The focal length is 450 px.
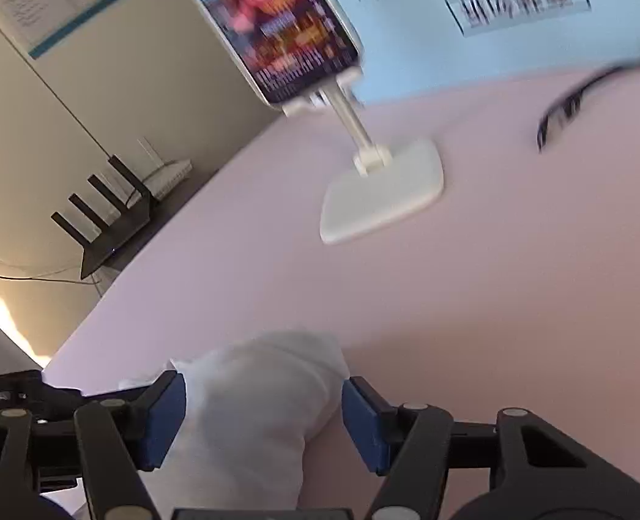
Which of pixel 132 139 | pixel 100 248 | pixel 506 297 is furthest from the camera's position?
pixel 132 139

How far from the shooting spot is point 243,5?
277mm

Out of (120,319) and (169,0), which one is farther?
(169,0)

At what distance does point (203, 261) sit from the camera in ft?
1.501

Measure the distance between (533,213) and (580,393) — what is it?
12.2cm

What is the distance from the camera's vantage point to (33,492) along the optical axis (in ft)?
0.167

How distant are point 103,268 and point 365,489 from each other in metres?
1.246

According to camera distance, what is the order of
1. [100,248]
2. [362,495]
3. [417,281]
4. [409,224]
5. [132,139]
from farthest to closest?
[132,139], [100,248], [409,224], [417,281], [362,495]

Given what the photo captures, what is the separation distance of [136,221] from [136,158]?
0.405m

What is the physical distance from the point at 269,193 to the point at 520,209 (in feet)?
0.973

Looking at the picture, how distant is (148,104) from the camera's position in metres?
1.517

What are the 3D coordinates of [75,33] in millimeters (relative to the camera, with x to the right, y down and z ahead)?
(-845, -826, 1323)

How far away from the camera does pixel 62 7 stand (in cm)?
127.6

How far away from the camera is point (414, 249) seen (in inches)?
11.40

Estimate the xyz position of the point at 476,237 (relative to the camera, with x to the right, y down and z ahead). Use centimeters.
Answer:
(9.4, -1.4, 26.4)

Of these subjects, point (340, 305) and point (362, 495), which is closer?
point (362, 495)

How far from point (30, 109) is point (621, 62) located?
1.590 meters

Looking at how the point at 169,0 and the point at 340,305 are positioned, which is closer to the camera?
the point at 340,305

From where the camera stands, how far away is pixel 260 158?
24.02 inches

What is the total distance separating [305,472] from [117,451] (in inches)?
6.18

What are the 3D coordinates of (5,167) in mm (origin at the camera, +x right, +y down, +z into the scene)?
(-1020, -316, 1223)

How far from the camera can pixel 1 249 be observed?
4.035 ft

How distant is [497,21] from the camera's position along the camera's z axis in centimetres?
33.7
